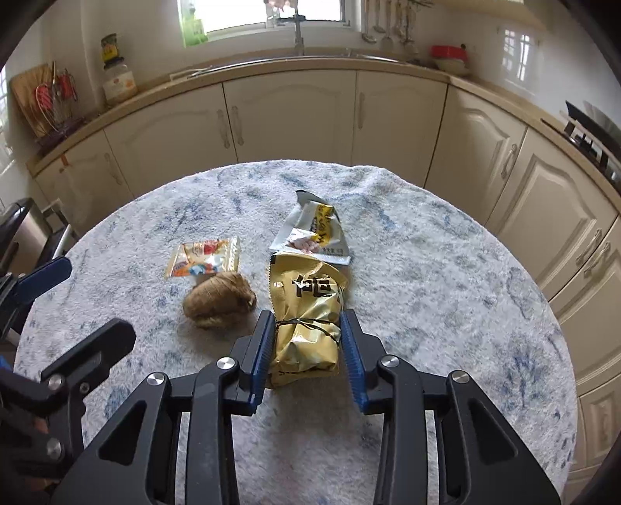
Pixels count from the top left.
1. Where in the image can you see the round table?
(446, 280)
